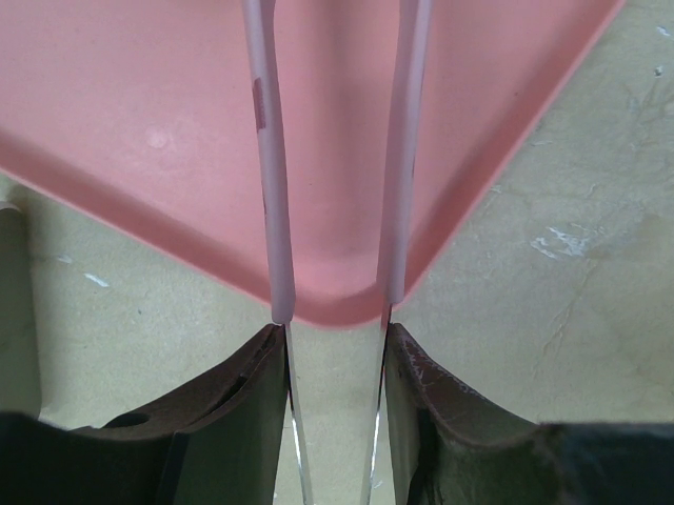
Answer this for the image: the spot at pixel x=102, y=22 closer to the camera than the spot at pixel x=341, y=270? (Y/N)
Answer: Y
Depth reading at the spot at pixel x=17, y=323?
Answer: 18 cm
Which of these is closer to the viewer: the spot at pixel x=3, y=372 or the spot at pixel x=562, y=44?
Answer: the spot at pixel x=562, y=44
